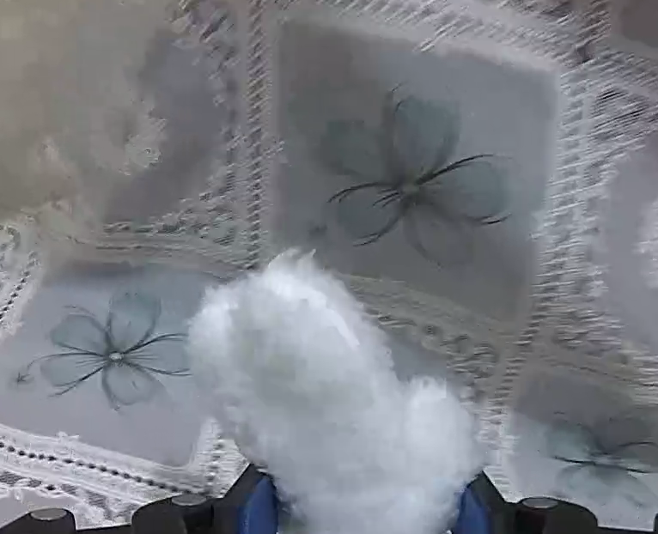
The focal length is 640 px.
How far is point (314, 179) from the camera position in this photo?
246mm

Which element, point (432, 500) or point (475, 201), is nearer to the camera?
point (432, 500)

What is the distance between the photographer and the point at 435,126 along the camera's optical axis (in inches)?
8.52

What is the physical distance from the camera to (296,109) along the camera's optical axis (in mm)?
229

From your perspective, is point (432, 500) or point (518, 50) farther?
point (518, 50)

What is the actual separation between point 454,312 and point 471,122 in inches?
3.45

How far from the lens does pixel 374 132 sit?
0.224 meters

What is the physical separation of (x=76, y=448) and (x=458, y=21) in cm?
21.5

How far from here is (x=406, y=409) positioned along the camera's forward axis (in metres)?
0.130

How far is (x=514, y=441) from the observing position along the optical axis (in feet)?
0.948

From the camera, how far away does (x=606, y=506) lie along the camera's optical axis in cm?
26.6

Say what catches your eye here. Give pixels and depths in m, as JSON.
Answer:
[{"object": "cloth-covered bulge", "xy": [21, 47], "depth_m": 0.225}, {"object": "fluffy white plush toy", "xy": [339, 408], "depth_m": 0.125}]

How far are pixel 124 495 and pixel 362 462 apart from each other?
14.4 centimetres

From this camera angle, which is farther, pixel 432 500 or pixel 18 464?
pixel 18 464

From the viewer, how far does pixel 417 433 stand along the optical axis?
128mm

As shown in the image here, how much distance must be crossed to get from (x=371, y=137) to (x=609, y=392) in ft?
0.512

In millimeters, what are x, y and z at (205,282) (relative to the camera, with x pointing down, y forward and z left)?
(7, 298, 58)

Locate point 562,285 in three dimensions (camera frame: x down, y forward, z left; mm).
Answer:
(6, 236, -90)
